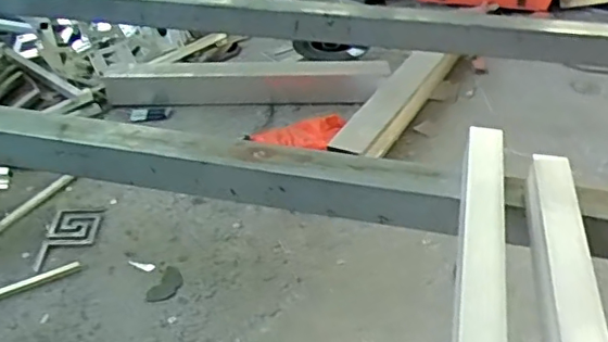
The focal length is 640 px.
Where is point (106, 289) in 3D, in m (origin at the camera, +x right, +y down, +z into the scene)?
(-0.431, 0.259, 1.398)

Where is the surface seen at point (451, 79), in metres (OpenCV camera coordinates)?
(0.500, -0.310, 2.176)

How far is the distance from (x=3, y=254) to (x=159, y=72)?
70.9cm

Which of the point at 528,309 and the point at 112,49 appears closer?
the point at 528,309

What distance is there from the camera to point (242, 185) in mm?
1042

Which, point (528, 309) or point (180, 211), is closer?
point (528, 309)

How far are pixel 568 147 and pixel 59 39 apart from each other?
165.0 cm

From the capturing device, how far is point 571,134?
6.595 ft

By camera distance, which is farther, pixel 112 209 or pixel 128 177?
pixel 112 209

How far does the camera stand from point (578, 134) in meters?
2.016

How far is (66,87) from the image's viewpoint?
6.433 feet

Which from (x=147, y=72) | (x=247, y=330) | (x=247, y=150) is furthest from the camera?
(x=147, y=72)

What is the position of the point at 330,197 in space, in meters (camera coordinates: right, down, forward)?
(0.043, 0.042, 1.031)

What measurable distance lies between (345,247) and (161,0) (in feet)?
2.381

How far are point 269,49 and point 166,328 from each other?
1217 millimetres

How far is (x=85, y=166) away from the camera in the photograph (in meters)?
1.094

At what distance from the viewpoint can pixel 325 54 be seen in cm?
203.7

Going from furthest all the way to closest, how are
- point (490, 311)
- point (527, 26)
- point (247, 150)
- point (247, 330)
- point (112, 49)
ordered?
1. point (112, 49)
2. point (527, 26)
3. point (247, 330)
4. point (247, 150)
5. point (490, 311)

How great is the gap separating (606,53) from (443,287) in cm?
69.6

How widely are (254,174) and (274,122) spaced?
38.15 inches

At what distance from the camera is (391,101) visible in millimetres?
1885

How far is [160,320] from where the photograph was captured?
4.325 ft

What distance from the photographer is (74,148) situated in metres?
1.077
